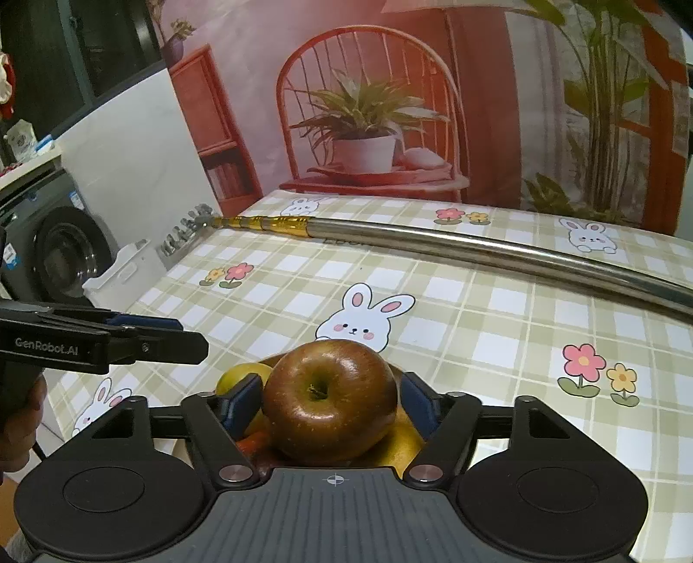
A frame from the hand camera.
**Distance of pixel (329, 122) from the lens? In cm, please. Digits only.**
63.3

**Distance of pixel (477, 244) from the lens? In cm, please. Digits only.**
30.9

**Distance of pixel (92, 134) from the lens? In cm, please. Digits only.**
98.4

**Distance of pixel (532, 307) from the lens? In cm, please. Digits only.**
26.0

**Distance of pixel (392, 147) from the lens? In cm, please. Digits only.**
61.9

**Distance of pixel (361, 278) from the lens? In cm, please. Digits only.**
35.5

